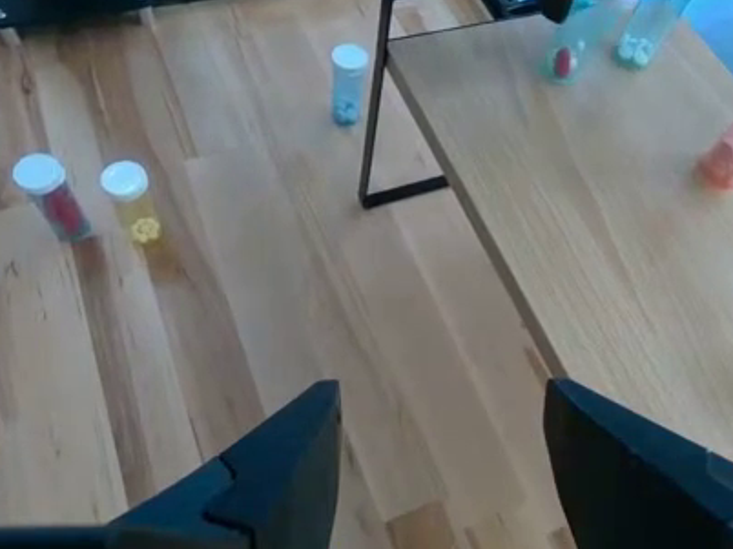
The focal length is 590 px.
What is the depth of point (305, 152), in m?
0.47
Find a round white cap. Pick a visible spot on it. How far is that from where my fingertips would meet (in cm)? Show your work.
Where the fingertips would meet: pixel (452, 402), depth ~ 10.9 cm
Round white cap: pixel (39, 172), depth ~ 35.4 cm
Ahead = object depth - fingertip depth = 35.4 - 10.9 = 24.5 cm
Right of the fingertips ~ -22.6 cm
Down from the fingertips ~ -9.7 cm
Straight-line distance = sqrt(ahead**2 + right**2 + down**2) = sqrt(24.5**2 + (-22.6)**2 + (-9.7)**2) = 34.7 cm
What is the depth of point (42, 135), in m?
0.44
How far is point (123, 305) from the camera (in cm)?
38.8
